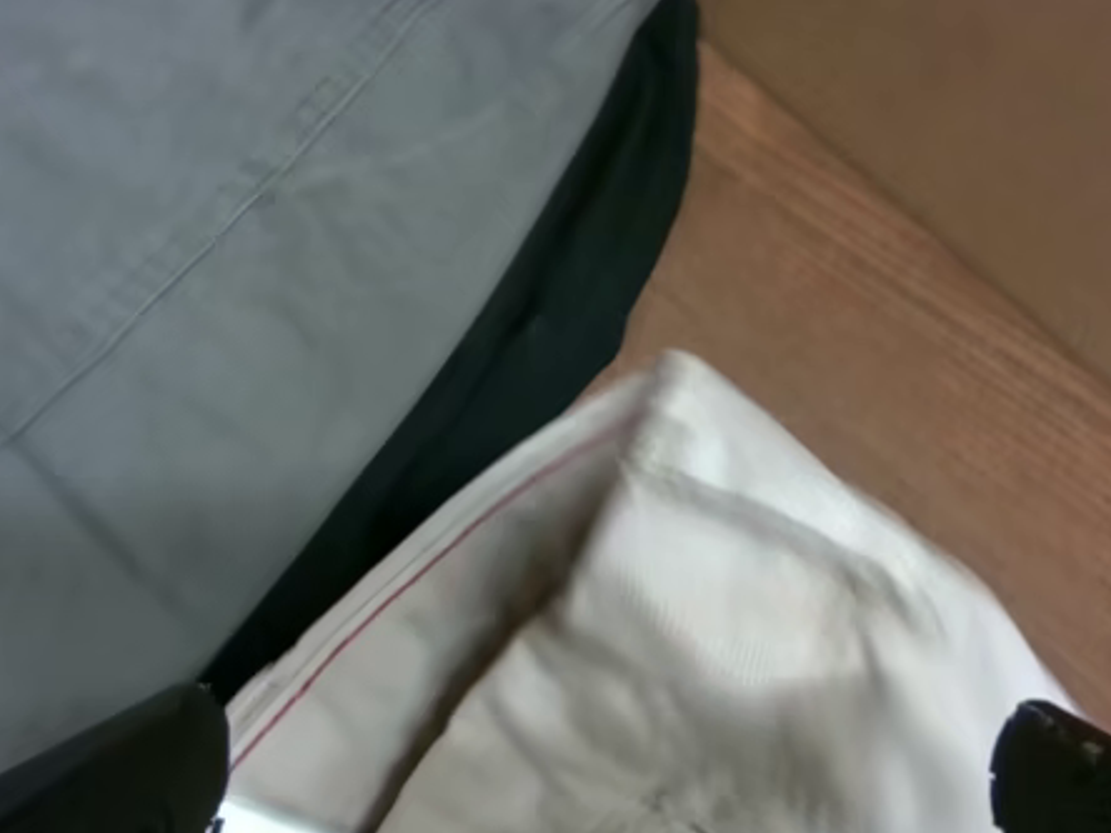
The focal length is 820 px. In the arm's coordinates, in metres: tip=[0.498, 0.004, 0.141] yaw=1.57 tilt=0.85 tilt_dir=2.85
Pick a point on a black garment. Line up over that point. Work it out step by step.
Black garment: pixel (541, 343)
Where the gripper would land: (472, 739)
Gap right in the image: about 0.015 m
Gap up in the image: about 0.112 m
Image right, in the arm's axes = (cos(yaw), sin(yaw)) = (cos(1.57), sin(1.57)) = (0.001, 1.000)
Image up, in the arm's axes = (-sin(yaw), cos(yaw)) = (-1.000, 0.001)
Move = gap right * image right + gap up * image up = 0.015 * (0.001, 1.000) + 0.112 * (-1.000, 0.001) = (-0.112, 0.015) m
Goal = tip + move = (0.498, 0.004) + (-0.112, 0.015) = (0.386, 0.019) m
Distance to move = sqrt((-0.112)^2 + 0.015^2) = 0.113 m
Lined up already (within 0.02 m)? 0.113 >= 0.02, so no
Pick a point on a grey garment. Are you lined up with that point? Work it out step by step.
Grey garment: pixel (178, 198)
Where the gripper would land: (472, 739)
Gap right in the image: about -0.088 m
Gap up in the image: about 0.135 m
Image right, in the arm's axes = (cos(yaw), sin(yaw)) = (cos(1.57), sin(1.57)) = (0.001, 1.000)
Image up, in the arm's axes = (-sin(yaw), cos(yaw)) = (-1.000, 0.001)
Move = gap right * image right + gap up * image up = -0.088 * (0.001, 1.000) + 0.135 * (-1.000, 0.001) = (-0.135, -0.088) m
Goal = tip + move = (0.498, 0.004) + (-0.135, -0.088) = (0.363, -0.084) m
Distance to move = sqrt((-0.135)^2 + (-0.088)^2) = 0.161 m
Lined up (within 0.02 m)? 0.161 >= 0.02, so no
